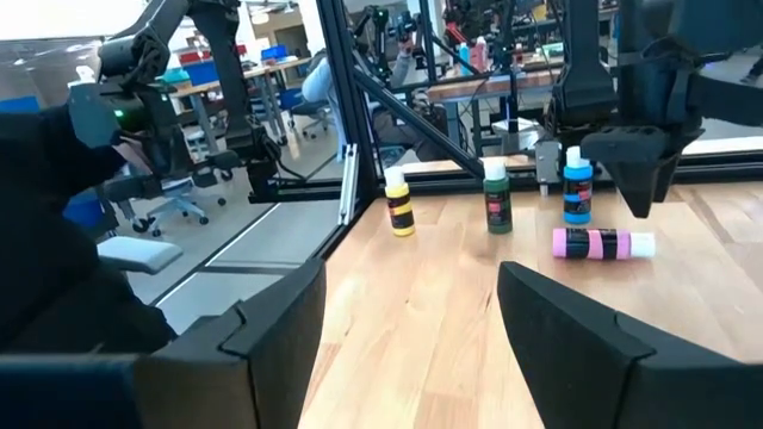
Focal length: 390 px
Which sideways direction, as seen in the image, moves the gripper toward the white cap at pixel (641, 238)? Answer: Right.
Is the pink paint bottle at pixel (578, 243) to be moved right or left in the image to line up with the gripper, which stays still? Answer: Left.
